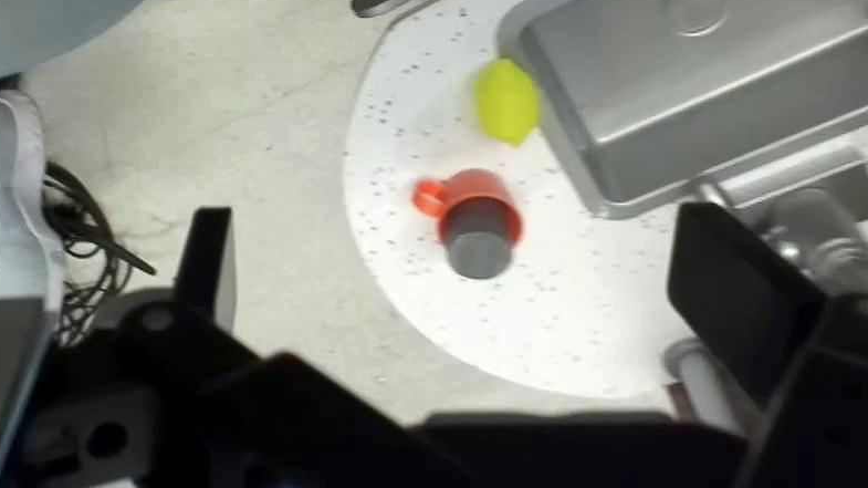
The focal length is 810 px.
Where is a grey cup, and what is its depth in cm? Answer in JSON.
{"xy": [478, 256], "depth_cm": 52.4}
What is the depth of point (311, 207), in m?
1.315
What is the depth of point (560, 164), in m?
0.567
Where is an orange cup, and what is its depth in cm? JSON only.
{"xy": [469, 186], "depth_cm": 56.6}
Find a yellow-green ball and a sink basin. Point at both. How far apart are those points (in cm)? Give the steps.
Yellow-green ball: pixel (506, 101), depth ~ 50.4 cm
Sink basin: pixel (728, 11), depth ~ 56.5 cm
Difference in the image plane ~ 18.0 cm
Depth difference = 56.5 - 50.4 = 6.1 cm
Total distance = sqrt(difference in the image plane**2 + depth difference**2) = sqrt(18.0**2 + 6.1**2) = 19.0 cm
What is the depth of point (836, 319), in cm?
11.7
